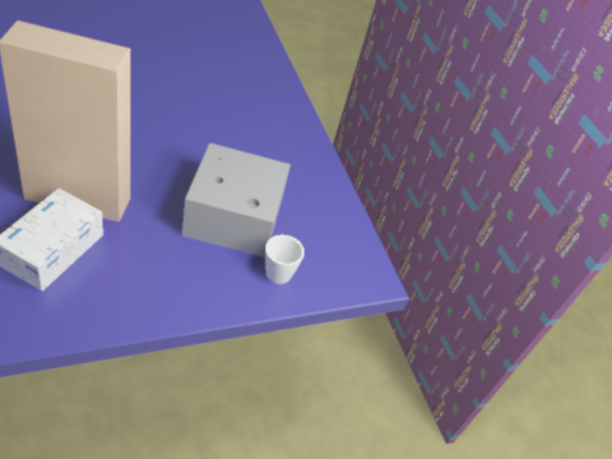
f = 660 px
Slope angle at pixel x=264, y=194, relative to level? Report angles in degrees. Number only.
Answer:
1
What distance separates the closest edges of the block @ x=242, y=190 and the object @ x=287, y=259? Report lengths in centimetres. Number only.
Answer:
0.8
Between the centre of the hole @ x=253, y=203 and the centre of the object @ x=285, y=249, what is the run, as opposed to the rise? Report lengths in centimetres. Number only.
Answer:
7.3
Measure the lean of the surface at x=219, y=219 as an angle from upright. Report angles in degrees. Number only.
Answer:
0
